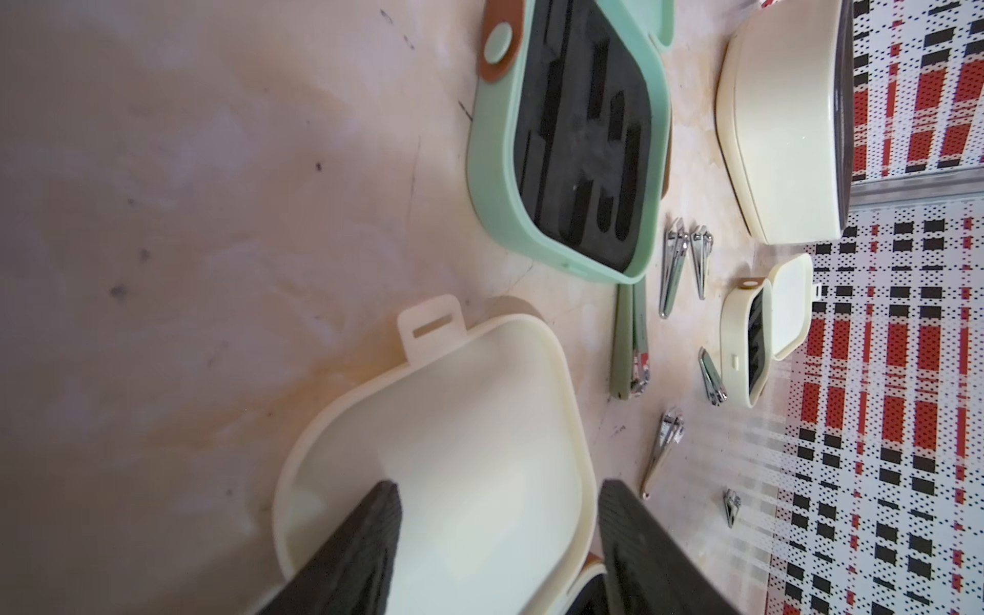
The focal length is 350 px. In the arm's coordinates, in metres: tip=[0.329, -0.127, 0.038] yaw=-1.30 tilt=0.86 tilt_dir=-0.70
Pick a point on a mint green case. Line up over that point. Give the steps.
Mint green case: pixel (500, 195)
Spot straight below the gripper: (443, 467)
Gap right in the picture ≈ 0.011 m
Gap up in the picture ≈ 0.082 m
Picture right, in the arm's axes = (cos(yaw), sin(yaw)) = (cos(-1.30), sin(-1.30)) = (0.267, -0.964)
Picture up, in the arm's axes = (-sin(yaw), cos(yaw)) = (0.964, 0.267)
Move = gap right × picture right + gap up × picture up = 0.011 × (0.267, -0.964) + 0.082 × (0.964, 0.267) = (0.082, 0.011) m
Goal = tip + move = (0.329, -0.127) + (0.082, 0.011) = (0.411, -0.116) m
Length of the move = √(0.082² + 0.011²) = 0.083 m
Lined up already (within 0.02 m)? 0.083 ≥ 0.02, so no
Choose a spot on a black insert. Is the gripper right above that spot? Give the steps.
Black insert: pixel (586, 118)
Spot straight below the gripper: (443, 467)
Gap right in the picture ≈ 0.065 m
Gap up in the picture ≈ 0.121 m
Picture right, in the arm's axes = (cos(yaw), sin(yaw)) = (cos(-1.30), sin(-1.30)) = (0.267, -0.964)
Picture up, in the arm's axes = (-sin(yaw), cos(yaw)) = (0.964, 0.267)
Move = gap right × picture right + gap up × picture up = 0.065 × (0.267, -0.964) + 0.121 × (0.964, 0.267) = (0.134, -0.030) m
Goal = tip + move = (0.329, -0.127) + (0.134, -0.030) = (0.463, -0.157) m
Length of the move = √(0.134² + (-0.030)²) = 0.137 m
Lined up (within 0.02 m)? 0.137 ≥ 0.02, so no
